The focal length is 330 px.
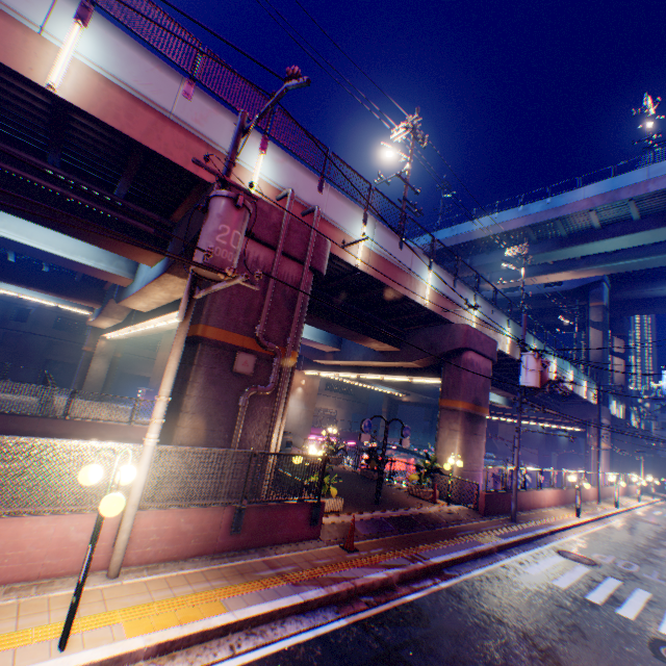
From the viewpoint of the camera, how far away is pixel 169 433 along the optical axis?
8.70m

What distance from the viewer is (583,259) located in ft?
121

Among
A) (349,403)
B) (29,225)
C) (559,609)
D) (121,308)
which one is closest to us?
(559,609)

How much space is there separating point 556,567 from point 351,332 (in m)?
12.7

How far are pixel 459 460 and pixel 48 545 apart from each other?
50.0 ft

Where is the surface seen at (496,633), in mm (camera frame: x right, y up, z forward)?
(3290, -6026, 6684)

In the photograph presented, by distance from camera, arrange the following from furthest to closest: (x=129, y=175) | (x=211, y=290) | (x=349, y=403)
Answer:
(x=349, y=403), (x=129, y=175), (x=211, y=290)

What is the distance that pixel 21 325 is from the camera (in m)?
37.9

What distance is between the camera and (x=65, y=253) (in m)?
14.6

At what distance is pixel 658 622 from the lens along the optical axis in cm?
839

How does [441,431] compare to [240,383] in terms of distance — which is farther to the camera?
[441,431]

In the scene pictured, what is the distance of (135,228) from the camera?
1159 cm

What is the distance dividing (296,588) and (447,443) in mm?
12957

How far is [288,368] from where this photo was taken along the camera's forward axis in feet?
34.8

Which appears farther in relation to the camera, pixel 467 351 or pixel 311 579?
pixel 467 351

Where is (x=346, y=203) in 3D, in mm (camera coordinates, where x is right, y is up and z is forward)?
(528, 5261, 13523)

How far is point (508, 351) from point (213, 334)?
69.9 ft

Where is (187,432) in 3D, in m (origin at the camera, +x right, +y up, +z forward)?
(-3.70, -2.53, 8.48)

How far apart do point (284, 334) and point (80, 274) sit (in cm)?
1994

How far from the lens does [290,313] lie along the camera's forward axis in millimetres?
10633

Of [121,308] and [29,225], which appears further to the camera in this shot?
[121,308]

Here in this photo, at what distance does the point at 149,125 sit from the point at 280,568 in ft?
37.4

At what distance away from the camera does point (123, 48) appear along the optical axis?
8.52 metres
